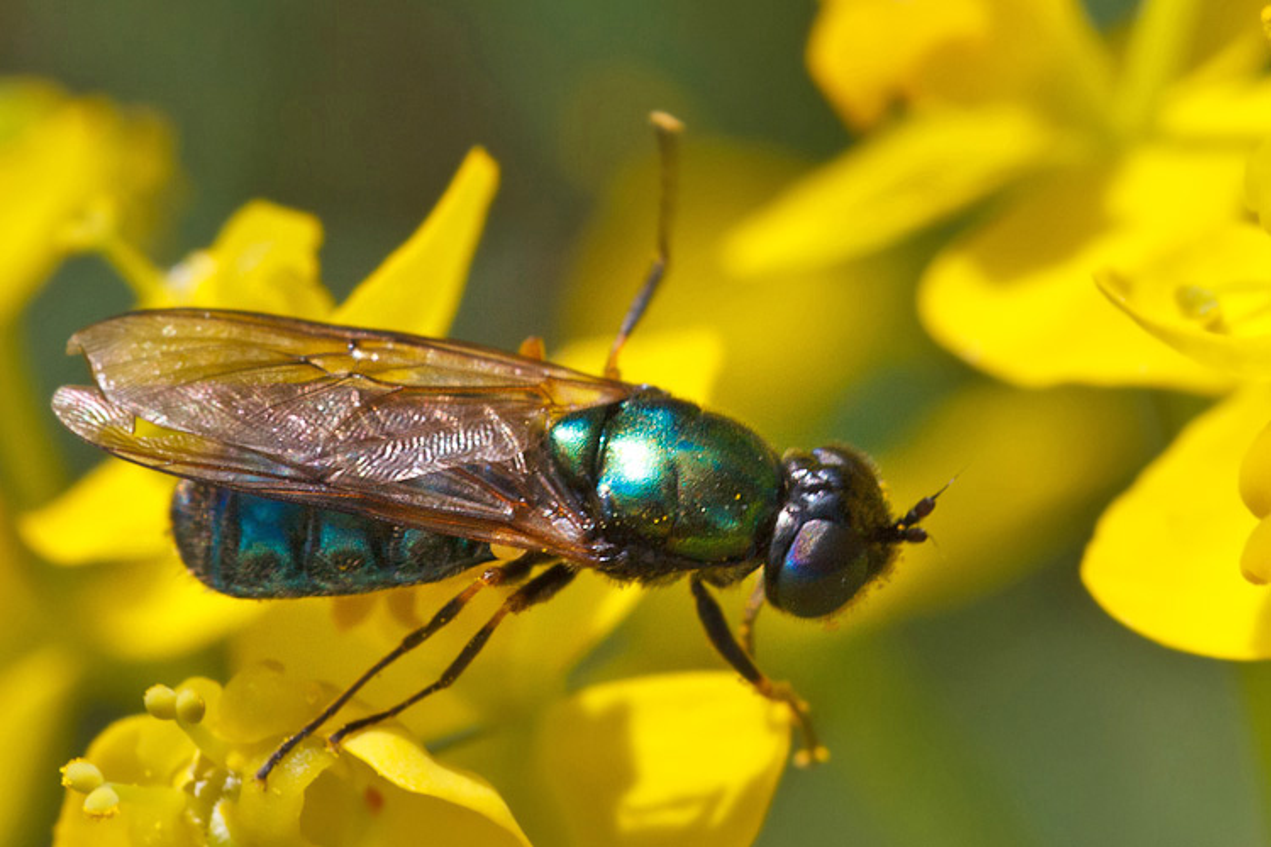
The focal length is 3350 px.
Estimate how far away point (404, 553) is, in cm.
3.8
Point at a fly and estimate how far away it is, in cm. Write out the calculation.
Pixel: (473, 473)
Endpoints: (53, 405), (921, 541)
Size in the image = √((921 - 53)² + (541 - 405)²) = 879 px
True size ≈ 1.0 cm
Distance from the camera = focal length · true size / size in the image = 3350 · 1.0 / 879 = 3.8 cm
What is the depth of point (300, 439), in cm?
3.7
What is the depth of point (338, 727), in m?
0.04
